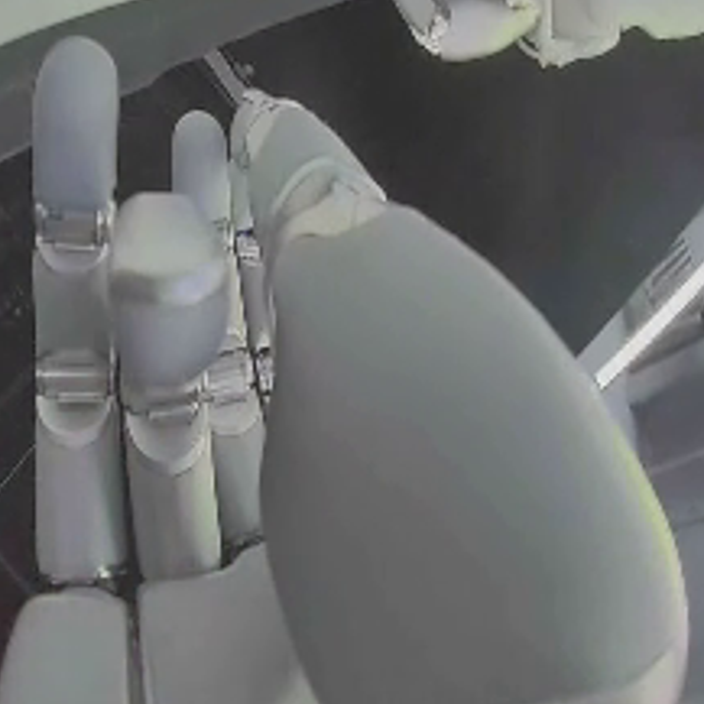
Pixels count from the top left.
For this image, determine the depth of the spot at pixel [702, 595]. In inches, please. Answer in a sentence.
The spot at pixel [702, 595] appears at a camera distance of 75.3 in.

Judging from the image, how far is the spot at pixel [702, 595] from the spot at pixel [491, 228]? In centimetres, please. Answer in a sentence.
In the real scene, the spot at pixel [702, 595] and the spot at pixel [491, 228] are separated by 232.1 cm, point to point.

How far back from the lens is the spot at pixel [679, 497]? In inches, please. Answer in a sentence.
In camera coordinates, the spot at pixel [679, 497] has a depth of 84.7 in.

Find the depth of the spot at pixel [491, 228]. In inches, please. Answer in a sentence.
The z-distance from the camera to the spot at pixel [491, 228] is 41.9 in.

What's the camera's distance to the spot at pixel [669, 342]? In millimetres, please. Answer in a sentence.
The estimated depth of the spot at pixel [669, 342] from the camera is 2385 mm.

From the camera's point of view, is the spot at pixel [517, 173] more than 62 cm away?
yes

